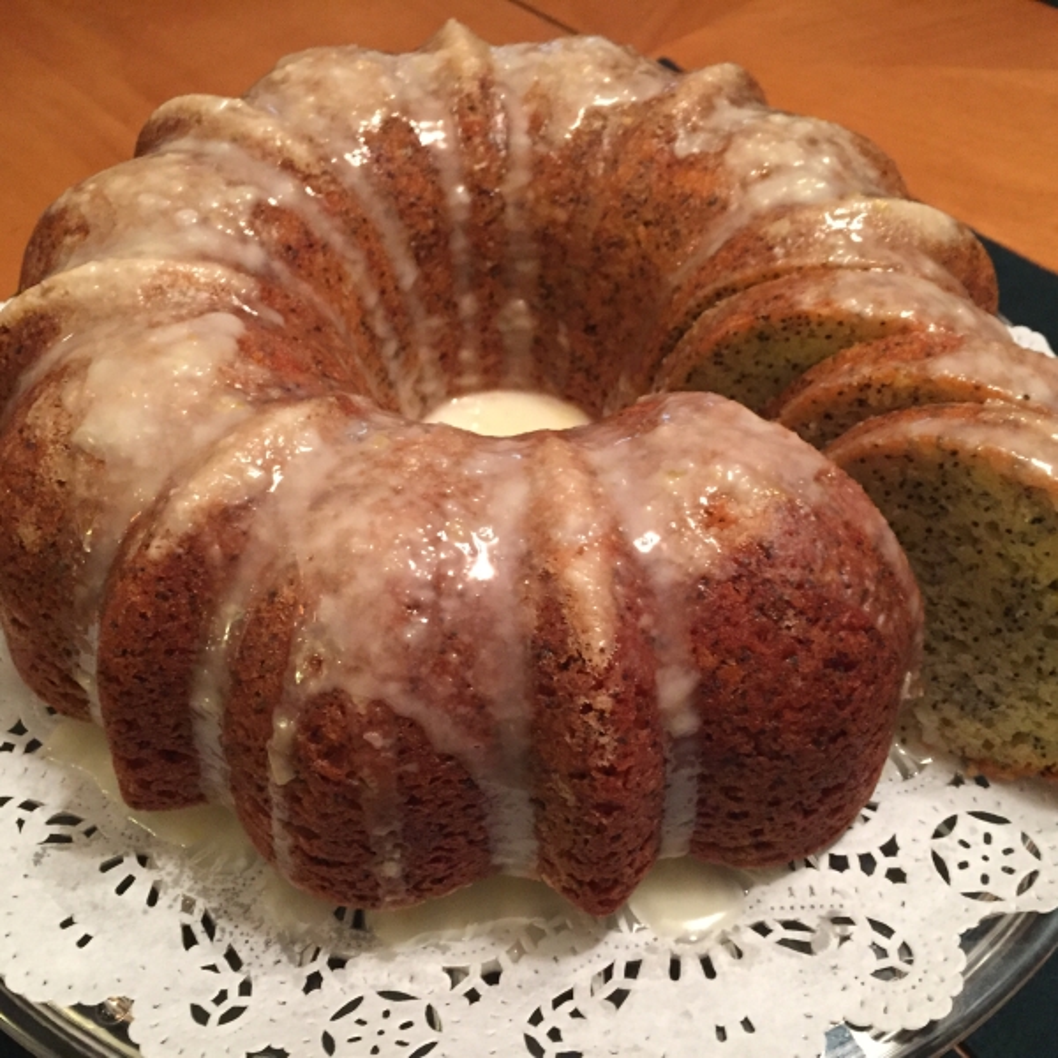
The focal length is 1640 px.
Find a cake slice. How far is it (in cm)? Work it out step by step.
Position in the image: (810, 328)
Edges: (662, 364), (972, 304)
Apparent span = √((972 − 662)² + (364 − 304)²) = 316 px
Actual span ≈ 8.3 cm
Distance = focal length × actual span / apparent span = 1640 × 8.3 / 316 = 43.1 cm
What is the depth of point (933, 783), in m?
0.426
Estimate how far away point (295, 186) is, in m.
0.466
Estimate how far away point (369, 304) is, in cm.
48.6
